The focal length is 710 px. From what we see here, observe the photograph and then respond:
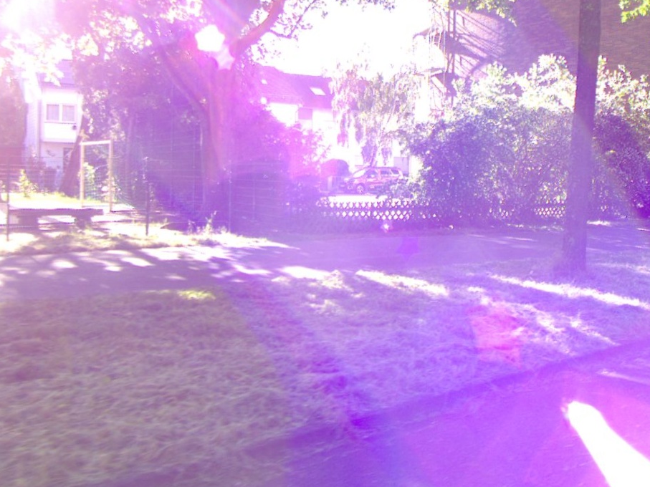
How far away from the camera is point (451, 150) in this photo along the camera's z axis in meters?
17.9

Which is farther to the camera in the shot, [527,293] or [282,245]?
[282,245]

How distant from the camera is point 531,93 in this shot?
65.9 ft

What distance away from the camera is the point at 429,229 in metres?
16.0

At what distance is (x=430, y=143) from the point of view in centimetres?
1834

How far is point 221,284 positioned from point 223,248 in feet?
12.4

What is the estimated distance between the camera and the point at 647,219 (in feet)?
67.1

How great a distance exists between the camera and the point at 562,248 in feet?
31.9

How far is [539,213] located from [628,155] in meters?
3.01

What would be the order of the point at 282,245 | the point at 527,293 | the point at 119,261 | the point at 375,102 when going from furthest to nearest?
1. the point at 375,102
2. the point at 282,245
3. the point at 119,261
4. the point at 527,293

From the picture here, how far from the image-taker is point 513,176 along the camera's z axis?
1992cm

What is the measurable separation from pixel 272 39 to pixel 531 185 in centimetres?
815

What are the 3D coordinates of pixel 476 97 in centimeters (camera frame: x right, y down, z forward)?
(406, -373, 1856)

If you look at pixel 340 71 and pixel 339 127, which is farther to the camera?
pixel 339 127

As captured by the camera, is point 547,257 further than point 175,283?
Yes

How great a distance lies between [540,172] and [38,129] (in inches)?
1453

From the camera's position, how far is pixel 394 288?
826 cm

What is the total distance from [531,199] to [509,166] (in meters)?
3.14

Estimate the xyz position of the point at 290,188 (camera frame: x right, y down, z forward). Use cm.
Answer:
(-77, -121, 1612)

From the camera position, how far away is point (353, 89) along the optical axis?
5276 cm

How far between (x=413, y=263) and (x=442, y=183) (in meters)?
8.48

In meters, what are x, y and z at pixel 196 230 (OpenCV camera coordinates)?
(-2.74, -0.29, 15.29)

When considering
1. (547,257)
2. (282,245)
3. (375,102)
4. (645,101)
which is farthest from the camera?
(375,102)
